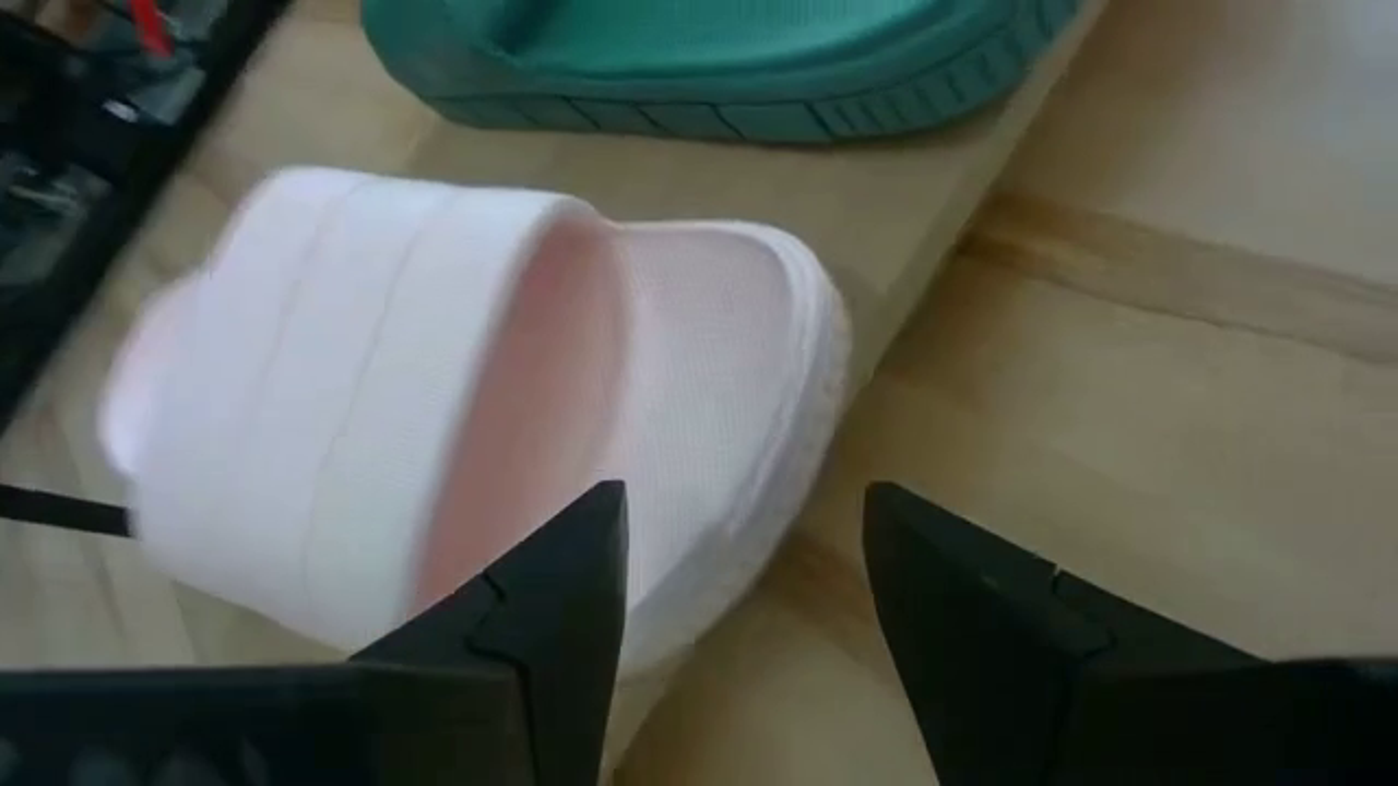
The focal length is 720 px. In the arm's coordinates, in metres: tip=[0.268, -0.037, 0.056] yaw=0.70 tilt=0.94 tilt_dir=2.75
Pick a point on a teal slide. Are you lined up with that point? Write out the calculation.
Teal slide: pixel (813, 73)
Where the gripper would land if lowered straight down: (798, 526)
Gap right in the picture: about 0.016 m
Gap up in the picture: about 0.081 m
Picture right, in the arm's axes = (cos(yaw), sin(yaw)) = (cos(0.70), sin(0.70)) = (0.765, 0.644)
Picture up, in the arm's axes = (-sin(yaw), cos(yaw)) = (-0.644, 0.765)
Move = gap right * picture right + gap up * picture up = 0.016 * (0.765, 0.644) + 0.081 * (-0.644, 0.765) = (-0.040, 0.072) m
New position = tip + move = (0.268, -0.037) + (-0.040, 0.072) = (0.228, 0.035) m
Distance to move = sqrt((-0.040)^2 + 0.072^2) = 0.082 m
Lined up (within 0.02 m)? 0.082 >= 0.02, so no
